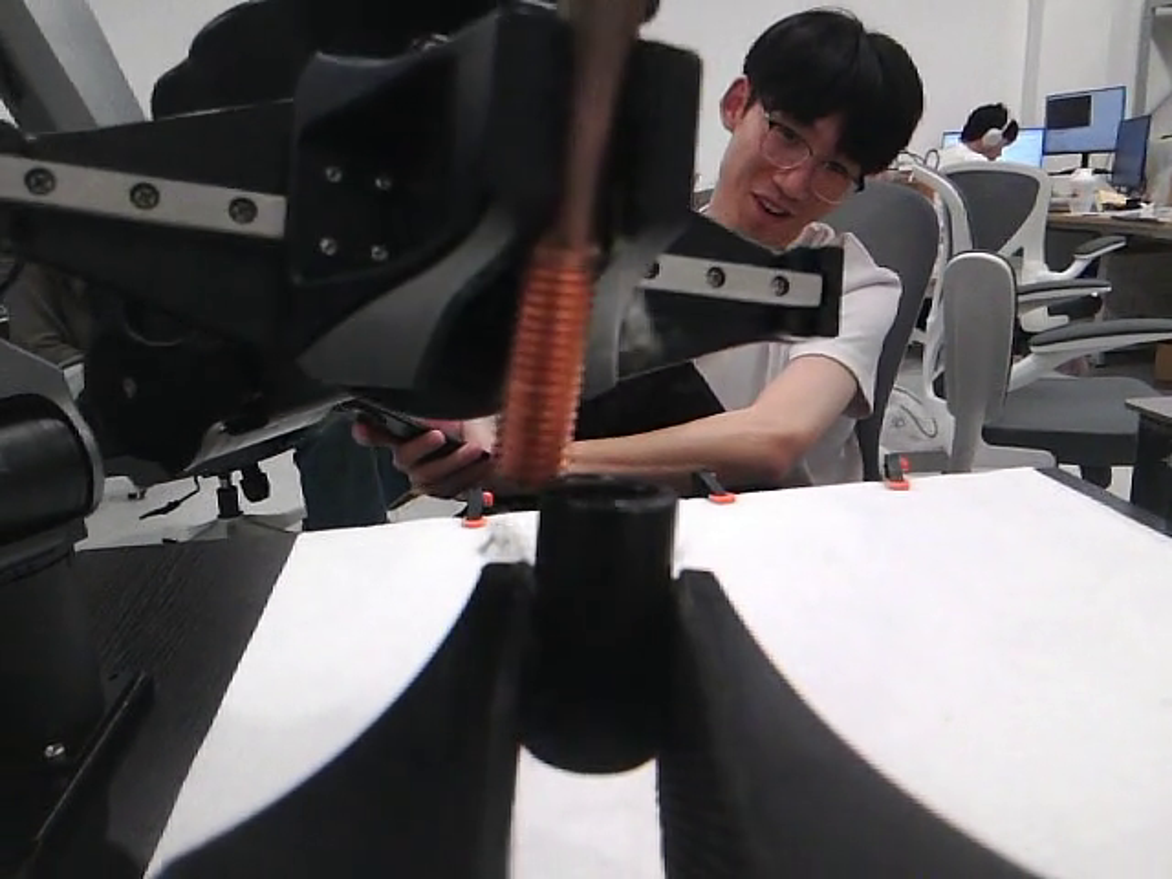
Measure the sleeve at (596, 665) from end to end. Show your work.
True size ≈ 3.3 cm
Edges: (586, 773), (615, 482)
Size in the image = sqrt((615 - 586)^2 + (773 - 482)^2) = 292 px
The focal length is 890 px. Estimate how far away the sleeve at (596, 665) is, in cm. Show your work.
Distance from the camera = focal length * true size / size in the image = 890 * 3.3 / 292 = 10.1 cm
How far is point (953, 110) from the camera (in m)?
3.816
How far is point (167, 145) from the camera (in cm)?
13.4
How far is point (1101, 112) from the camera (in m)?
3.618
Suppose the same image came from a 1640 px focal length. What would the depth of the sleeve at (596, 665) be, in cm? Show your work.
Distance from the camera = focal length * true size / size in the image = 1640 * 3.3 / 292 = 18.5 cm
